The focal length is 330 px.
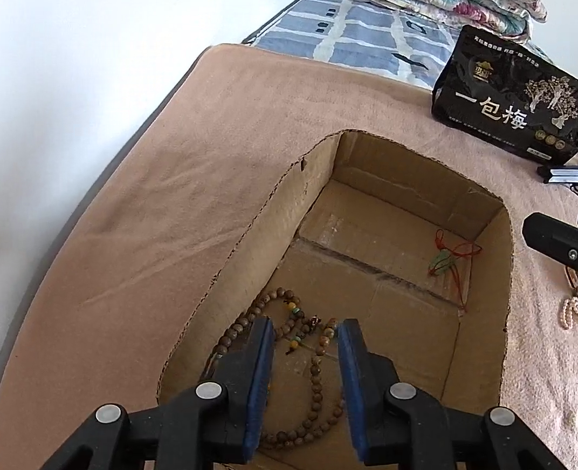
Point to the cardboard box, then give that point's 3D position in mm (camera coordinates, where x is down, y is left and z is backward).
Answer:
(243,247), at (8, 28, -202)

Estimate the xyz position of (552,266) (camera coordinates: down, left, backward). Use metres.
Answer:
(0.033, -0.294, -0.285)

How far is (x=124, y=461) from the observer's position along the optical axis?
0.190 ft

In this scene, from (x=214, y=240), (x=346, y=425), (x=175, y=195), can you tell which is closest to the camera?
(x=346, y=425)

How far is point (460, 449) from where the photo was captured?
0.198ft

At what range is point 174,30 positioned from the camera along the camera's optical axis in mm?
359

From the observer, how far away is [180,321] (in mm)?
228

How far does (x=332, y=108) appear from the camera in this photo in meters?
0.40

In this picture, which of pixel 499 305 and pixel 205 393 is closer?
pixel 205 393

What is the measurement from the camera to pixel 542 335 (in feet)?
0.78

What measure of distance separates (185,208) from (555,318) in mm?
378

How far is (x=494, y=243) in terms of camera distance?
0.24 metres

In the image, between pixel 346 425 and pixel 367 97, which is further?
pixel 367 97

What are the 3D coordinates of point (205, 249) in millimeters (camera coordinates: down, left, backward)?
(11, 68, -266)

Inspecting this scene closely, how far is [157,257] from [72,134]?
0.497 ft

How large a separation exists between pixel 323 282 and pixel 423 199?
124 millimetres

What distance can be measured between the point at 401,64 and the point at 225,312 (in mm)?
556

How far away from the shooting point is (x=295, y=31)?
0.62 metres
